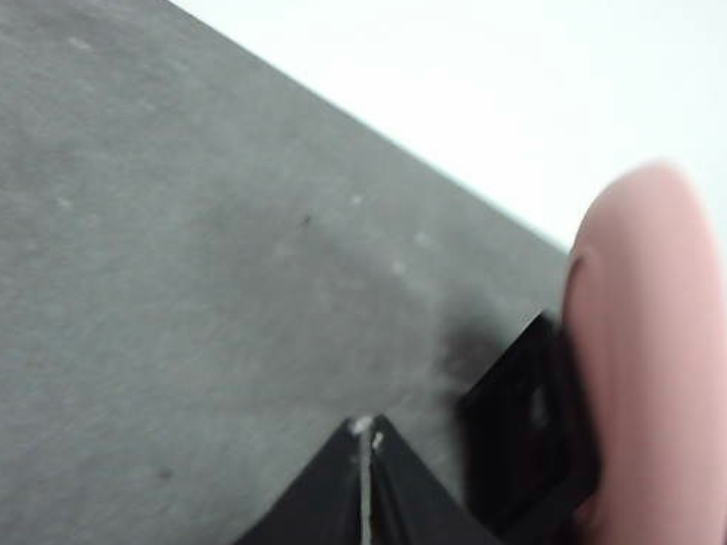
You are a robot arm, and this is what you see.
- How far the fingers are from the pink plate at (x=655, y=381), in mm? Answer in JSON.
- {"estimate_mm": 141}
